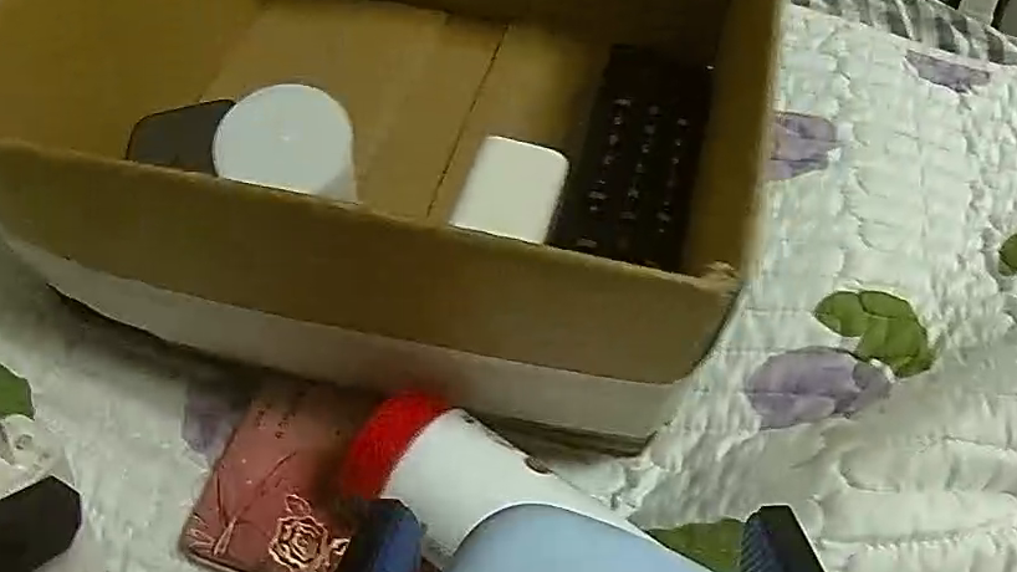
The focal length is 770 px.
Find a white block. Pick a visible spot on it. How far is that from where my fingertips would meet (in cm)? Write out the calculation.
Where the fingertips would meet: pixel (588, 530), depth ≈ 12.9 cm
White block: pixel (509, 187), depth ≈ 21.6 cm
Ahead = object depth − fingertip depth = 21.6 − 12.9 = 8.7 cm
Right of the fingertips ≈ -2.2 cm
Down from the fingertips ≈ -7.4 cm
Total distance = √(ahead² + right² + down²) = √(8.7² + (-2.2)² + (-7.4)²) = 11.6 cm
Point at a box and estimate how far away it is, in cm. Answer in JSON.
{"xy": [395, 281], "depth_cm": 15.5}
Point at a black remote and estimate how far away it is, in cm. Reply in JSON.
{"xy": [635, 163], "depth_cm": 26.2}
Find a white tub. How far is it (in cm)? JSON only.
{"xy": [282, 136], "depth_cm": 16.0}
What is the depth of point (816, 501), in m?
0.190
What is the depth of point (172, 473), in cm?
19.8
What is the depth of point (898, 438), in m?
0.195
